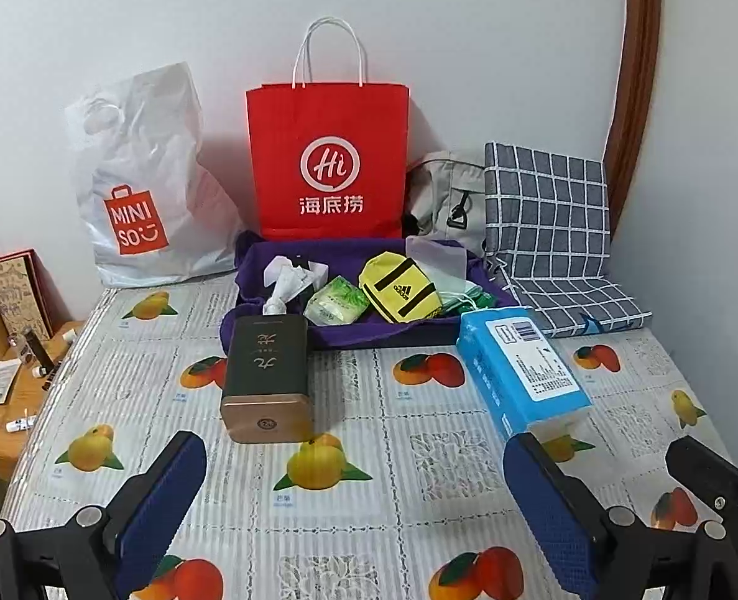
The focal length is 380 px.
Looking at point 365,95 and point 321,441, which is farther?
point 365,95

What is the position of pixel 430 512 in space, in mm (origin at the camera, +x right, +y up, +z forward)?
(55, -181, 290)

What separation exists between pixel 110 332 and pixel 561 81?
881 mm

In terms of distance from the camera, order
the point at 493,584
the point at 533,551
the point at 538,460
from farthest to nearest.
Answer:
the point at 533,551, the point at 493,584, the point at 538,460

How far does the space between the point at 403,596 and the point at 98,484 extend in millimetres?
301

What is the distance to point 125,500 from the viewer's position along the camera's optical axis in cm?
6.6

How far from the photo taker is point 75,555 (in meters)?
0.04

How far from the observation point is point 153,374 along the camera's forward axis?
396mm

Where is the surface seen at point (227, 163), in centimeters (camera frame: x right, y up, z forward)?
(-24.3, 24.2, 60.5)

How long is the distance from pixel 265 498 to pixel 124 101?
46.3cm

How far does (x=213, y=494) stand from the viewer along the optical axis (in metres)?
0.29

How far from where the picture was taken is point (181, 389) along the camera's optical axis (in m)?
0.38

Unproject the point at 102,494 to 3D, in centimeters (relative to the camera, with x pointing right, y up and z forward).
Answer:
(-25.4, -18.1, 26.4)

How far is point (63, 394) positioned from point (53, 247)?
1.525ft

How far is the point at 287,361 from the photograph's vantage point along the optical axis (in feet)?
1.13

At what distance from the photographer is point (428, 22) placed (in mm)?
507

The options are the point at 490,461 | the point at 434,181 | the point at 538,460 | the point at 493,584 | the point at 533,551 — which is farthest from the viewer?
the point at 434,181

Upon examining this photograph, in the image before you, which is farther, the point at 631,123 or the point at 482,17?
the point at 631,123

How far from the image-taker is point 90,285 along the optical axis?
68.5 centimetres

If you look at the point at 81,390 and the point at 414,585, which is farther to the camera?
the point at 81,390

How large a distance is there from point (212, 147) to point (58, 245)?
1.369 ft

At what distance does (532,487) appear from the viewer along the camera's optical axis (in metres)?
0.09

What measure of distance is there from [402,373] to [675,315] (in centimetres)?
58.5
